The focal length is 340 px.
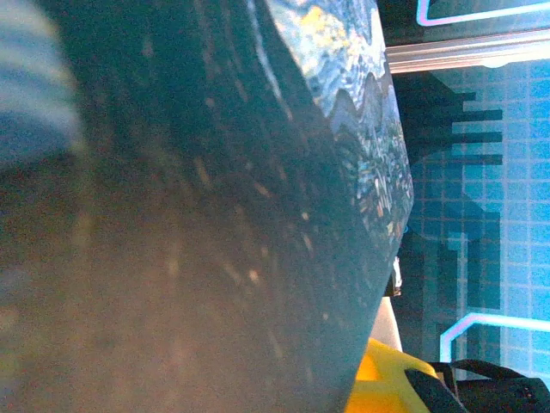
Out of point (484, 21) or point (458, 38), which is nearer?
point (484, 21)

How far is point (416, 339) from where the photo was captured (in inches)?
24.74

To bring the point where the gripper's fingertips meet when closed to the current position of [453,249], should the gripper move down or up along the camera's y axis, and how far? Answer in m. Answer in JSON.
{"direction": "down", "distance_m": 0.047}

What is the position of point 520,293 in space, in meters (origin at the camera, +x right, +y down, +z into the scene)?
(0.433, 0.155, 0.583)

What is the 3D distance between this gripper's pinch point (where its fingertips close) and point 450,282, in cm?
63.1

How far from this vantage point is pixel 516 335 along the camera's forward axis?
579mm

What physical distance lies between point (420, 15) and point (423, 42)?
0.259 feet

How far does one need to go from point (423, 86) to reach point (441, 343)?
1.645 feet

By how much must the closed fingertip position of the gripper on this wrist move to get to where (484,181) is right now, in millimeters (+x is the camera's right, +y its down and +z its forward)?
(391, -79, 529)

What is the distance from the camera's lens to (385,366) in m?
0.06

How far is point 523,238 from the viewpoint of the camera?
591 mm

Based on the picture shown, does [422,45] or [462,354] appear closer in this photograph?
[462,354]

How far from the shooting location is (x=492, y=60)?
0.63m

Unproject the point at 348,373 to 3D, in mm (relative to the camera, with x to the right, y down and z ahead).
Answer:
(14, 32, 63)

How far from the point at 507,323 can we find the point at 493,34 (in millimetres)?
522

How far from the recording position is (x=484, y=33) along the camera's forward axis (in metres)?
0.61

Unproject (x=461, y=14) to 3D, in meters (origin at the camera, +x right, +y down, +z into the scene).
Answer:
(0.318, -0.327, 0.566)

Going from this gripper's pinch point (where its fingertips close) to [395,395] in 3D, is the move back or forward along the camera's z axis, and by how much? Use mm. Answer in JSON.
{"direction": "back", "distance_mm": 39}

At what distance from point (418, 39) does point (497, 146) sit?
253 millimetres

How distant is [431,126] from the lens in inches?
26.07

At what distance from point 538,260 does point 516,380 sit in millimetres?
476

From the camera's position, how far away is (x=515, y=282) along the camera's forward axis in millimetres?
588

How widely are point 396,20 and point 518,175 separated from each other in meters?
0.36

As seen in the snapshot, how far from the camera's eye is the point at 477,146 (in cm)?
63.2
